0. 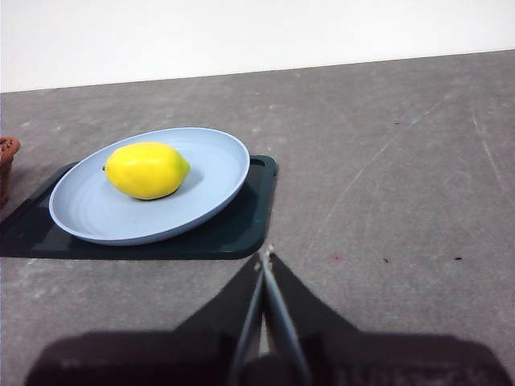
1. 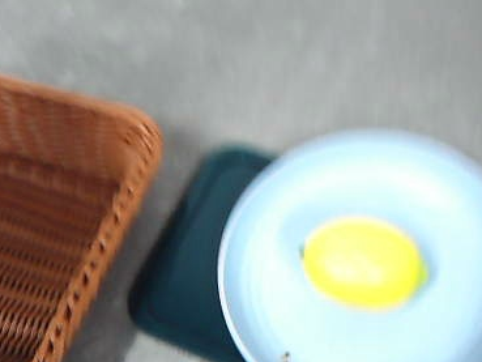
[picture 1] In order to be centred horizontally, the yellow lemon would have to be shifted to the left.
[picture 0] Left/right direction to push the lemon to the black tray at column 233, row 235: right.
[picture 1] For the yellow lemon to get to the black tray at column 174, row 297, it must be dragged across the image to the left.
